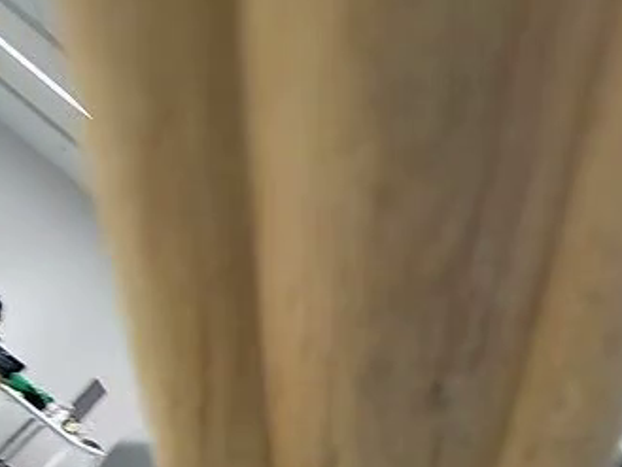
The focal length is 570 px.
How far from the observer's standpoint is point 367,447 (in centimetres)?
5.1

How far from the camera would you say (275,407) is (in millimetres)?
51

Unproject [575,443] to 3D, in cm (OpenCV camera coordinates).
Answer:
(2.5, 1.9, 5.0)

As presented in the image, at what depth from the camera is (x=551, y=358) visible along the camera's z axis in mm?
47

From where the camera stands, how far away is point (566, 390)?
4.8 cm

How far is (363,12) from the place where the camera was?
3.9 centimetres

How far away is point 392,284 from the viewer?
0.148 ft

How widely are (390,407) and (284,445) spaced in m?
0.011

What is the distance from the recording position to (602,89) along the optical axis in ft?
0.134

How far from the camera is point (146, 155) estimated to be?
4.6 centimetres

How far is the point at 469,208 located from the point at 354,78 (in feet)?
0.040

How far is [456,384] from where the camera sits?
0.158 ft

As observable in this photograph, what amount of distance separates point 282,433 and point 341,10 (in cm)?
3.5

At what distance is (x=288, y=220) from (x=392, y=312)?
11mm

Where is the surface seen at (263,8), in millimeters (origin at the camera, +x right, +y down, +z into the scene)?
(-3, -14, 41)

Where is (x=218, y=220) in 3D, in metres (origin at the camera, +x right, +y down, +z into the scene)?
(-0.007, -0.001, 0.047)
